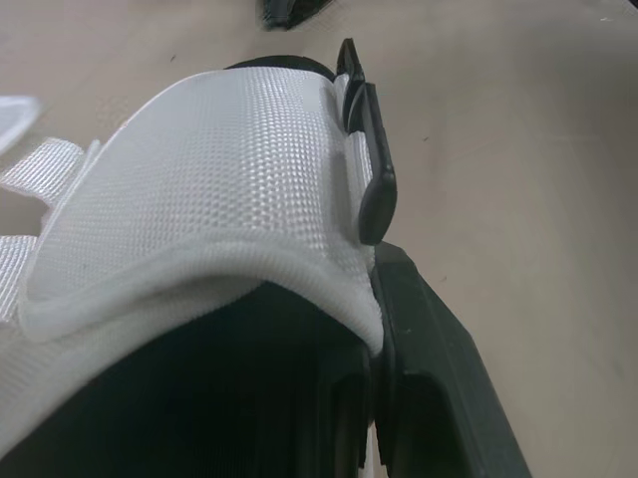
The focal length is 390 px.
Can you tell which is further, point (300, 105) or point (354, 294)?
point (300, 105)

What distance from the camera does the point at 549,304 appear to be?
13.4cm

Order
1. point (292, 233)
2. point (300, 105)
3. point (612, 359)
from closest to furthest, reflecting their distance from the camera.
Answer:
point (292, 233)
point (300, 105)
point (612, 359)

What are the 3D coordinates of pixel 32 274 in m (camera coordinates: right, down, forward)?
(-0.062, 0.007, 0.085)

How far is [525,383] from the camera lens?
0.387 ft

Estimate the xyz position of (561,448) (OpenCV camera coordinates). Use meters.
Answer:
(0.064, 0.056, 0.105)

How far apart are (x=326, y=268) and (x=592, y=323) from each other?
0.112m

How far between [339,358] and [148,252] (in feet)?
0.112

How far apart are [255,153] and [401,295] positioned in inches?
1.36

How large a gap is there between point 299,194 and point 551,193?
0.145 metres

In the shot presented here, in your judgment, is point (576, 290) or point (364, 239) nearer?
point (364, 239)

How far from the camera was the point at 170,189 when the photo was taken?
0.230 feet

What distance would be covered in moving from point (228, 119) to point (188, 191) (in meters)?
0.021

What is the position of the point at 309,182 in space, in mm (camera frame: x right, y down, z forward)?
(-2, -10, 67)

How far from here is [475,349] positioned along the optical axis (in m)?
0.060

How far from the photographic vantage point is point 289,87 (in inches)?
3.63

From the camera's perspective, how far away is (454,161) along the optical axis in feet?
0.628

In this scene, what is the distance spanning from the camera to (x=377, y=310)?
62 mm

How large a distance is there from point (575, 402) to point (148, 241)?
0.121 m

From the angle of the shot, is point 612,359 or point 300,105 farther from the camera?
point 612,359

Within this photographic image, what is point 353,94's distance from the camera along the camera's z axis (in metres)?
0.086

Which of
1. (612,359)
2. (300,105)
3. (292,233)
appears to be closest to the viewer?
(292,233)

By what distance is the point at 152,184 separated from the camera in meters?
0.076
